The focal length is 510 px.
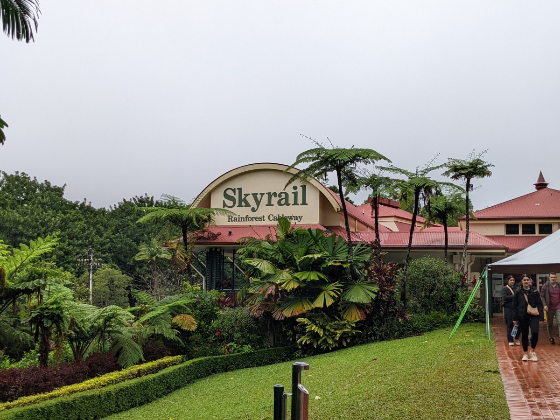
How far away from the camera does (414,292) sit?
56.6 ft

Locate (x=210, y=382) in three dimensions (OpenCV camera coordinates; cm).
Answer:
(-186, 465, 1380)

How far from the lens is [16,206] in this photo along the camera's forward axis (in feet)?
125

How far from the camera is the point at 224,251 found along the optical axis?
2244 centimetres

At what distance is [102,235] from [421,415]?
1515 inches

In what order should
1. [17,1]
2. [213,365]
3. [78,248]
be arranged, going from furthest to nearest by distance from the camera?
[78,248], [213,365], [17,1]

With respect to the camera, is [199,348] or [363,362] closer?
[363,362]

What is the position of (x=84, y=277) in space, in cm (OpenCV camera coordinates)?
(-1304, 450, 3425)

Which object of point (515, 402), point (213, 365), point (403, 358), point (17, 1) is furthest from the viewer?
point (213, 365)

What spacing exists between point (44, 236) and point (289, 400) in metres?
32.3

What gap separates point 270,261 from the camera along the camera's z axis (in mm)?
16703

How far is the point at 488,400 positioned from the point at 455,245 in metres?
12.9

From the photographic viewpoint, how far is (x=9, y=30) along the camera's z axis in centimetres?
948

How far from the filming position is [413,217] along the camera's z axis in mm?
17531

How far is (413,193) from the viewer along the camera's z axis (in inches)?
719

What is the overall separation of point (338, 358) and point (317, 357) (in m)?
1.22

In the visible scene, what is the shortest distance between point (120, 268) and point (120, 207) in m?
7.25

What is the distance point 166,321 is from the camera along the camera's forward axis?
14953mm

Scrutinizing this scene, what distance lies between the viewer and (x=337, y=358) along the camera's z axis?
13367 mm

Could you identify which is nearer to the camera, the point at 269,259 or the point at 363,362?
the point at 363,362

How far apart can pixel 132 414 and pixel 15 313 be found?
3936mm

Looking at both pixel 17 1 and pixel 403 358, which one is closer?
pixel 17 1

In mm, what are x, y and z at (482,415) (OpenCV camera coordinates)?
(2694, 2738, 6832)
